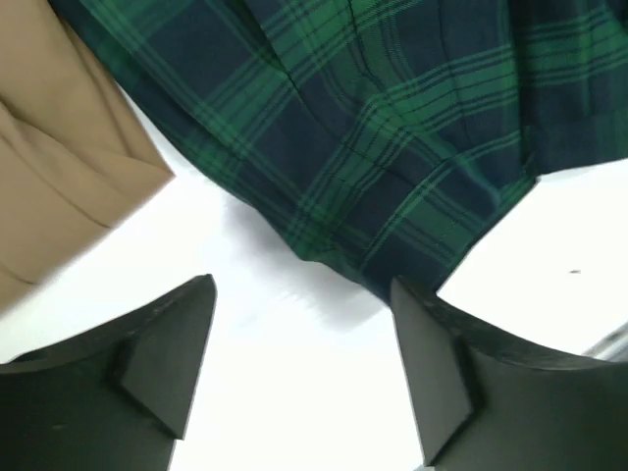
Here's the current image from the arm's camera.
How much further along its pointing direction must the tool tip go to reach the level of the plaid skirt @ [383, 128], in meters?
about 0.118 m
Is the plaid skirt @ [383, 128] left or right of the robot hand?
right
